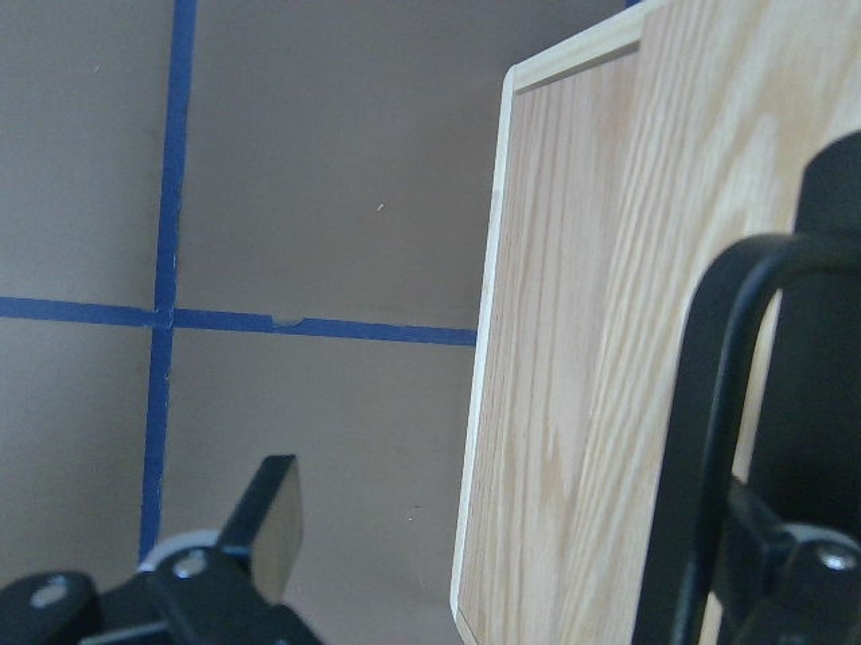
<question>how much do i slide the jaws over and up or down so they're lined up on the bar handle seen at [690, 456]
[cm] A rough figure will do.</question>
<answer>right by 4 cm, up by 2 cm</answer>
